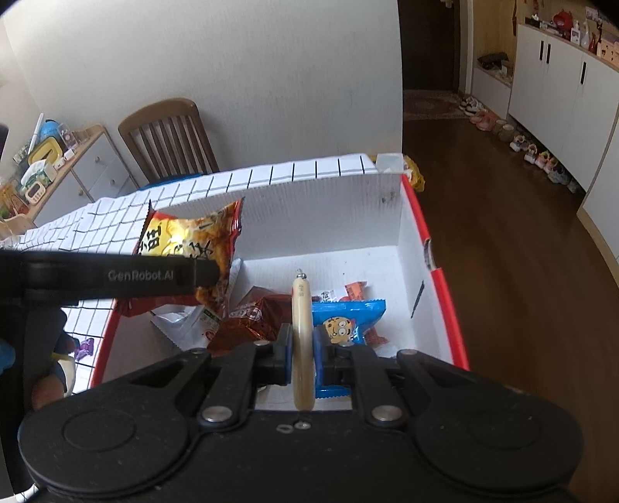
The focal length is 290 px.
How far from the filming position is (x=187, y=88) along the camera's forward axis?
89.4 centimetres

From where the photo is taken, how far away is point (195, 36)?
728 millimetres

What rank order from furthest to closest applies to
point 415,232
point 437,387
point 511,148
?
point 511,148 → point 415,232 → point 437,387

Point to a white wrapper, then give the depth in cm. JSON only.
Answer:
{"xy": [182, 321], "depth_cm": 26.9}

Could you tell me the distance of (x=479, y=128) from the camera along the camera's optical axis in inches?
69.79

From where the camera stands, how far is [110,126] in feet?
3.139

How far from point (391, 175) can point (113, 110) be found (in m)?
1.238

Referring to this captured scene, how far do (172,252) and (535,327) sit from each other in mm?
1264

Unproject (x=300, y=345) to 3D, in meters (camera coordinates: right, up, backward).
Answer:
(-0.002, -0.037, -0.126)

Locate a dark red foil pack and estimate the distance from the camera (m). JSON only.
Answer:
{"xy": [252, 321], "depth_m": 0.236}

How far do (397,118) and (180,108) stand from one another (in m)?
0.848

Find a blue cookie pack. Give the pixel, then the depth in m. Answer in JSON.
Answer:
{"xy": [346, 321], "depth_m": 0.206}

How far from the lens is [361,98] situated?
0.971 m

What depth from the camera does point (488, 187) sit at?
54.53 inches

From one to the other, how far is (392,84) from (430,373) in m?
1.143

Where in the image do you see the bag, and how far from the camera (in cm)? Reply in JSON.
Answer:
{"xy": [190, 240], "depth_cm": 19.8}

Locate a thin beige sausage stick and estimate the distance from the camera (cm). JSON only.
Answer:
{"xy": [301, 333], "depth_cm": 12.9}

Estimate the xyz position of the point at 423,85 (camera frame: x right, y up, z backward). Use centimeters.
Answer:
(112.4, 167.6, -215.9)

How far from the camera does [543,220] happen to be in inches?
46.00

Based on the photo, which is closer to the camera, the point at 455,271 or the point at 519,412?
the point at 519,412

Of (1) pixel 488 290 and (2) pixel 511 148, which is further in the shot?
(2) pixel 511 148

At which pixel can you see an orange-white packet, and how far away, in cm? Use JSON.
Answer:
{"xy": [356, 290], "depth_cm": 27.2}

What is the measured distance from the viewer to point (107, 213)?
0.510 m
